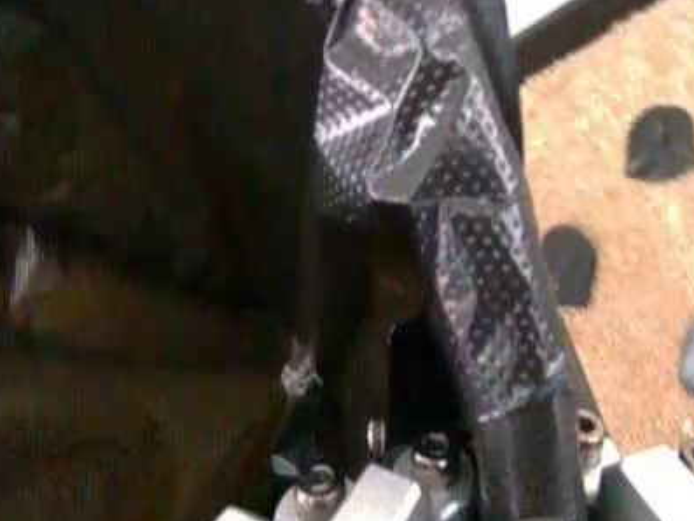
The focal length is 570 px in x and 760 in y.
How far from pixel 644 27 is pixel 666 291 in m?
0.217

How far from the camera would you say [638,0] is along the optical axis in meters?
0.548

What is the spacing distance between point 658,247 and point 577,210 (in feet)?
0.254

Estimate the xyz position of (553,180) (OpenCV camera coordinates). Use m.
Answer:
(0.205, -0.059, 0.551)

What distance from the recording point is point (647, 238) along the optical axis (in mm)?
492

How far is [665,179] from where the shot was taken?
0.501 metres

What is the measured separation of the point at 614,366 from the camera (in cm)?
46.7

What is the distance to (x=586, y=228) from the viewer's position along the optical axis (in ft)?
1.708

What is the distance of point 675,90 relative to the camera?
1.712 feet

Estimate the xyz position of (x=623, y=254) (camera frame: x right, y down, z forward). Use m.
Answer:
(0.252, -0.004, 0.497)

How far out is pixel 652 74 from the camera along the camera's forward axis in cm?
53.8

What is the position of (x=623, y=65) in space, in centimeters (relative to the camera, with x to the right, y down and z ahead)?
(27.8, -14.7, 55.2)

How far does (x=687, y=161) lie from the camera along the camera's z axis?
1.629 feet

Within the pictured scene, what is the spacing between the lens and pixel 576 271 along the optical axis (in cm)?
51.1
